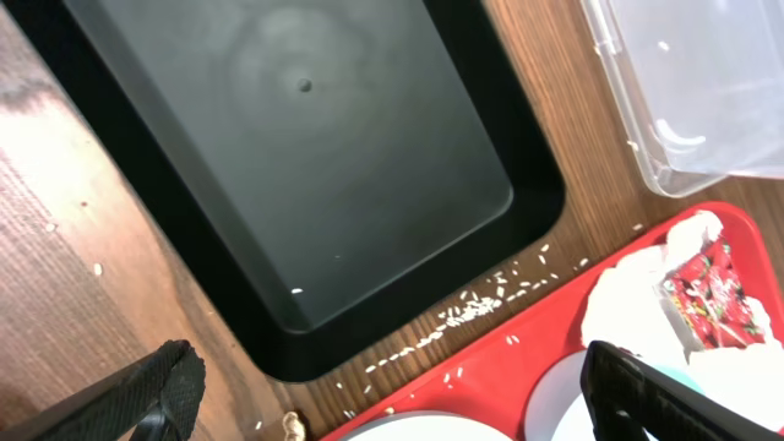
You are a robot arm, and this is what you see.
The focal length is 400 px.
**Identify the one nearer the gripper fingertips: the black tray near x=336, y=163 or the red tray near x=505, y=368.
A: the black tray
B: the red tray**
A: the black tray

